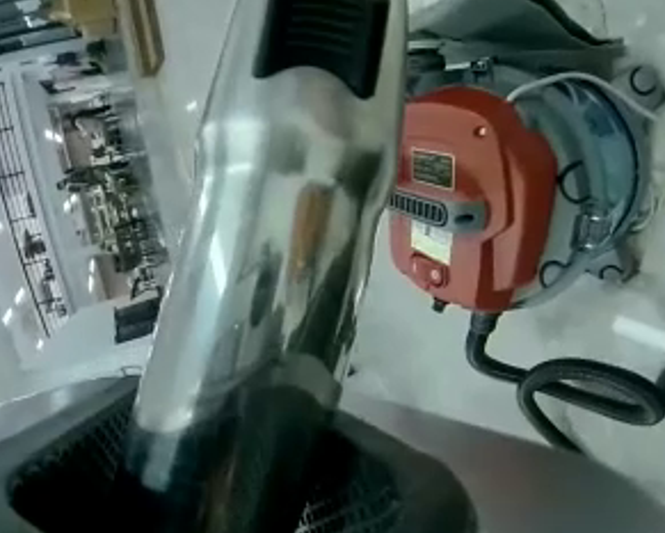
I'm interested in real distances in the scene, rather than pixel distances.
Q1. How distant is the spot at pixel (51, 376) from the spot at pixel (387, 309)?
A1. Straight-line distance, the spot at pixel (387, 309) to the spot at pixel (51, 376): 4.36 m.

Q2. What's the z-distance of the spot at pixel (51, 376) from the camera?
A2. From the lens, the spot at pixel (51, 376) is about 3.35 m away.

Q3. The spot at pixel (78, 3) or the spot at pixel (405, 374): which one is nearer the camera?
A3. Of the spot at pixel (78, 3) and the spot at pixel (405, 374), the one in front from the camera's view is the spot at pixel (405, 374).

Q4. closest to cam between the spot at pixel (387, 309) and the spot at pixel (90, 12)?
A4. Checking the spot at pixel (387, 309) against the spot at pixel (90, 12), the one with less depth is the spot at pixel (387, 309).

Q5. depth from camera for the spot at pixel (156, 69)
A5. Along the camera's viewing axis, the spot at pixel (156, 69) is 2.97 m out.

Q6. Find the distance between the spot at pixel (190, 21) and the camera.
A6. The spot at pixel (190, 21) has a depth from the camera of 1.89 m.

